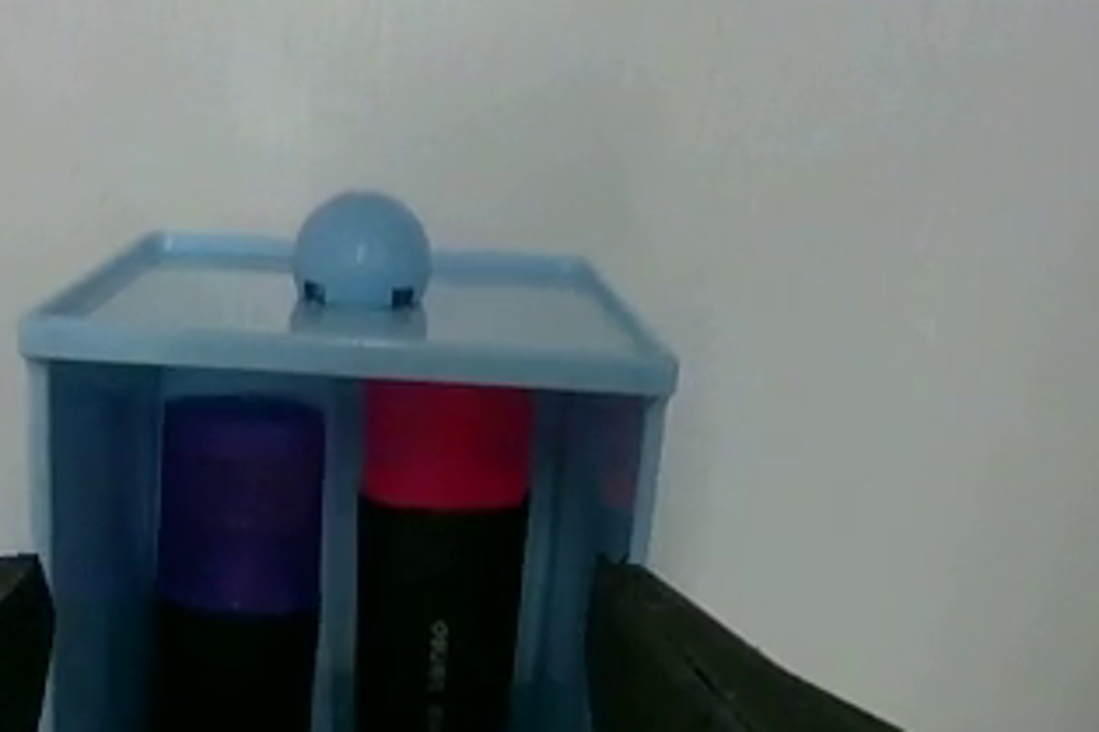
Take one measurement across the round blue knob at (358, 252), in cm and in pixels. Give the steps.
Actual span ≈ 1.8 cm
Edges: (295, 252), (428, 252)
Span in pixels = 428 - 295 = 133 px
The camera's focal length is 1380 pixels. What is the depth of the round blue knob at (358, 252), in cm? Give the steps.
Distance from the camera = focal length × actual span / span in pixels = 1380 × 1.8 / 133 = 18.7 cm
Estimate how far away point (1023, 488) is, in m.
0.316
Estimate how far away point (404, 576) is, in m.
0.211
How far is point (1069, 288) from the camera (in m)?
0.302
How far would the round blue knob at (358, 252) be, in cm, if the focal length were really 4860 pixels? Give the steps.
Distance from the camera = focal length × actual span / span in pixels = 4860 × 1.8 / 133 = 65.8 cm
